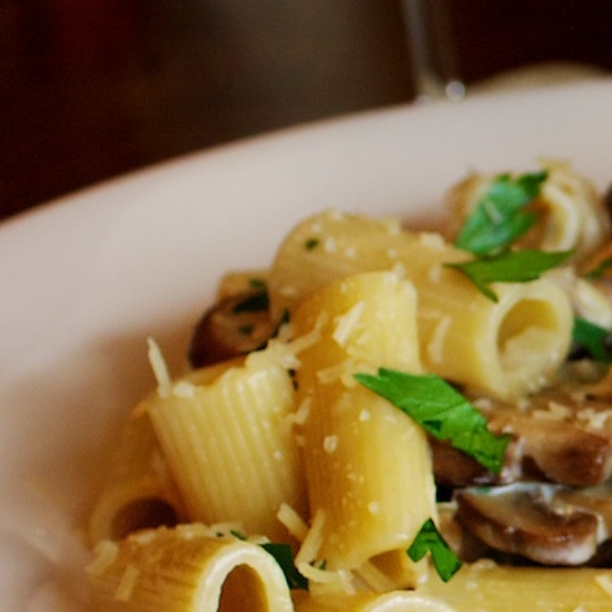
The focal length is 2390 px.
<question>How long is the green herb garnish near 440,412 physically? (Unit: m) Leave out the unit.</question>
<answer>0.025</answer>
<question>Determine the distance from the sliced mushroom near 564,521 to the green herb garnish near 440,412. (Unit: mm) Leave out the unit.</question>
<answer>25</answer>
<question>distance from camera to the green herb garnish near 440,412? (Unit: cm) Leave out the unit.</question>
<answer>36.0</answer>
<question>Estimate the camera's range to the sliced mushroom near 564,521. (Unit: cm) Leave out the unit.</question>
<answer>35.8</answer>
